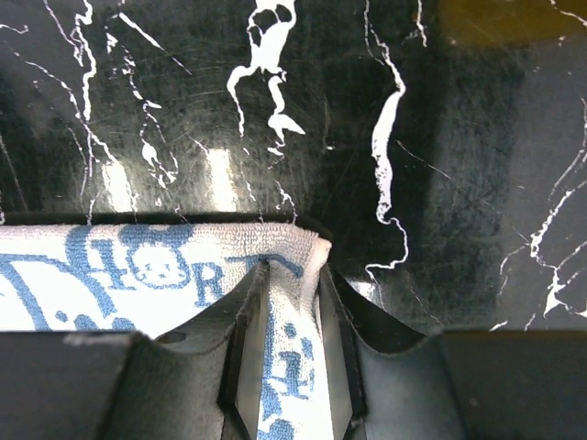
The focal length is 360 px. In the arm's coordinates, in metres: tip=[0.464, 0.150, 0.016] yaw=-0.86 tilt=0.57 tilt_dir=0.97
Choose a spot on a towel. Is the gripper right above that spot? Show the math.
Towel: at (143, 279)
Spot straight below the gripper: (293, 270)
Error right in the image ~ -0.066 m
Error up in the image ~ -0.006 m
Image right, in the arm's axes = (cos(yaw), sin(yaw)) = (cos(-0.86), sin(-0.86)) = (0.652, -0.758)
Image up, in the arm's axes = (-sin(yaw), cos(yaw)) = (0.758, 0.652)
Move = error right * image right + error up * image up = -0.066 * (0.652, -0.758) + (-0.006) * (0.758, 0.652) = (-0.048, 0.046) m
Goal = tip + move = (0.464, 0.150) + (-0.048, 0.046) = (0.416, 0.196) m
Distance to move = sqrt((-0.048)**2 + 0.046**2) = 0.066 m
Lined up (within 0.02 m)? 0.066 >= 0.02, so no
